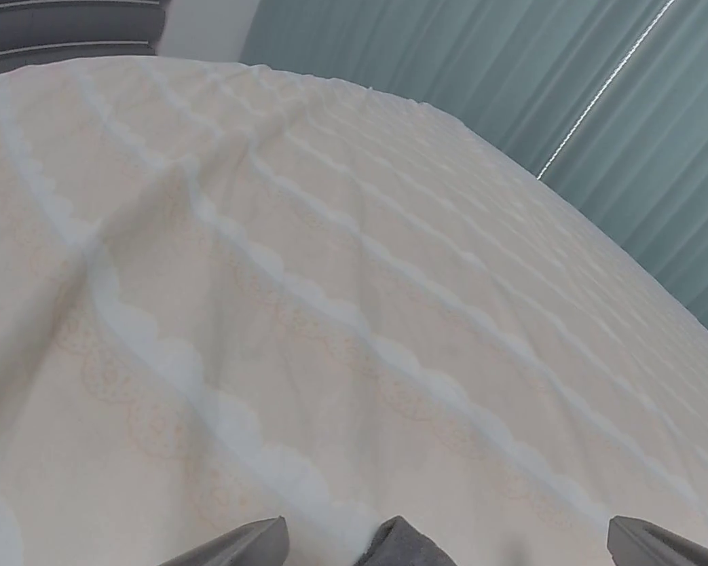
the spot at pixel (548, 260) depth from viewpoint - 38.5 cm.
farther object (the spot at pixel (670, 233) | the spot at pixel (339, 300)) - The spot at pixel (670, 233).
line length the spot at pixel (339, 300) to the spot at pixel (548, 260) - 31.5 cm.
estimated depth of the spot at pixel (189, 142) - 25.7 cm.
distance camera to the spot at pixel (282, 274) - 18.3 cm.
the spot at pixel (411, 206) to the spot at pixel (333, 265) depth separation - 11.6 cm.
straight-line distance the spot at pixel (189, 142) to the spot at pixel (333, 265) - 15.5 cm.
